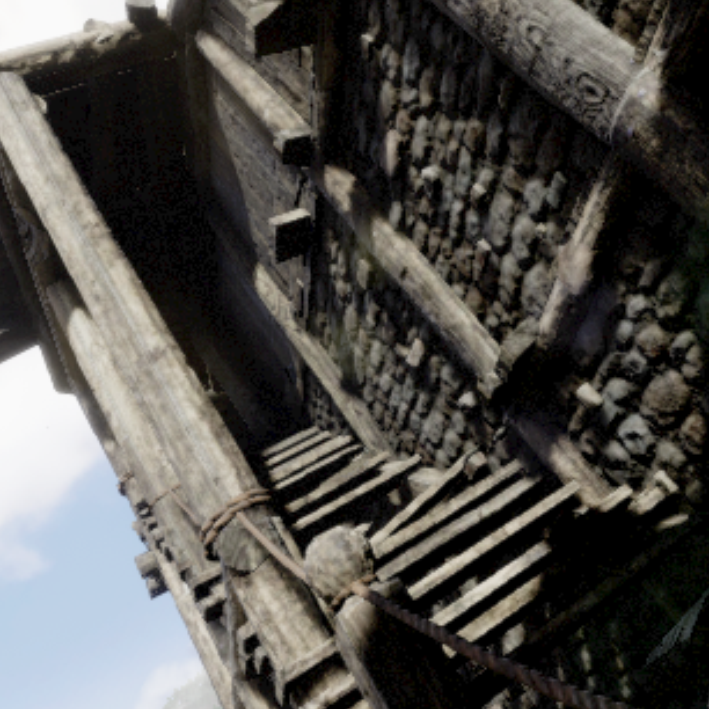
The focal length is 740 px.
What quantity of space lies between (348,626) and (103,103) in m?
7.09

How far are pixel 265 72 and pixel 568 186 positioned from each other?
4.07 meters

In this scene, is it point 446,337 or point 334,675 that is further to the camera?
point 446,337

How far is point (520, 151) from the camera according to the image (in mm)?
4227

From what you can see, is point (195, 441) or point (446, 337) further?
point (446, 337)

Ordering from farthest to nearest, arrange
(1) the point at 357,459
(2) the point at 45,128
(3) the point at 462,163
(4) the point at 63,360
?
(4) the point at 63,360 → (1) the point at 357,459 → (2) the point at 45,128 → (3) the point at 462,163

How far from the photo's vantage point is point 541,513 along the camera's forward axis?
15.2ft

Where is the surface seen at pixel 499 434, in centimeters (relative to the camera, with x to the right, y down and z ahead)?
(109, 60, 546)

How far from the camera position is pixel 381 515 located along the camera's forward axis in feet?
28.8

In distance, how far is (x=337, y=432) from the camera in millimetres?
9103

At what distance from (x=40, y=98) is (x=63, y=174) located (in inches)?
56.9

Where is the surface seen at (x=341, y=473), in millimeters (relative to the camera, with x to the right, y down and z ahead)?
(-107, 1223, 7722)

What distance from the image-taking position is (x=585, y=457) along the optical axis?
188 inches

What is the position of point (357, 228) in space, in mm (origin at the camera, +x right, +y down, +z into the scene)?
(44, -1065, 6268)

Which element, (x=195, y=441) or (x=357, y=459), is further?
(x=357, y=459)

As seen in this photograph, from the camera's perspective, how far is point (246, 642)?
473 centimetres

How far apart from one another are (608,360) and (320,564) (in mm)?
2173

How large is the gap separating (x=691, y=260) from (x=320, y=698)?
276 centimetres

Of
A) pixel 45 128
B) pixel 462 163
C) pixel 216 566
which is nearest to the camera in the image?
pixel 462 163

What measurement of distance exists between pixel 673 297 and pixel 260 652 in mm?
2983

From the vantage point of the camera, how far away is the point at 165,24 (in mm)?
8119

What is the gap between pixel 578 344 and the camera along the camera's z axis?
14.4 feet

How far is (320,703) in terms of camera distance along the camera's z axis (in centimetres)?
366
